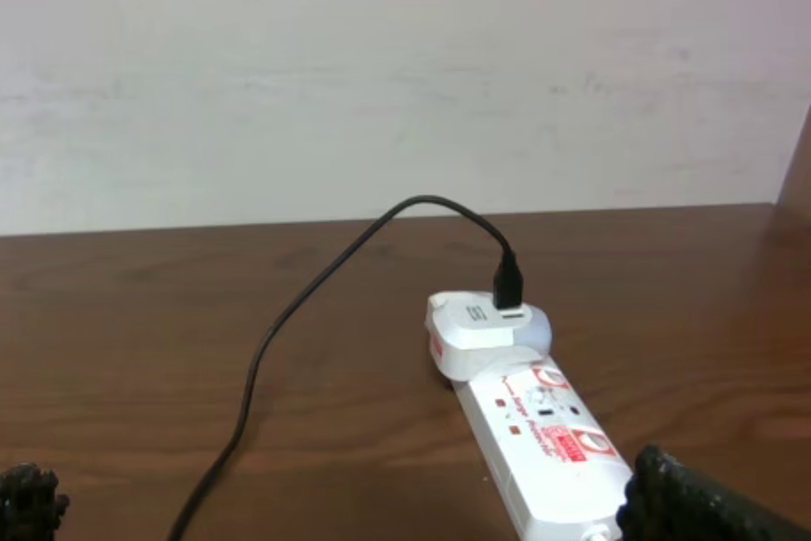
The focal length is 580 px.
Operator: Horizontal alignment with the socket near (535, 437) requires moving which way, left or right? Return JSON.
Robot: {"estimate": "right"}
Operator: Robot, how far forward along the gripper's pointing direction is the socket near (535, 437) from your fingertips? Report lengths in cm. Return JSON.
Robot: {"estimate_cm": 17.0}
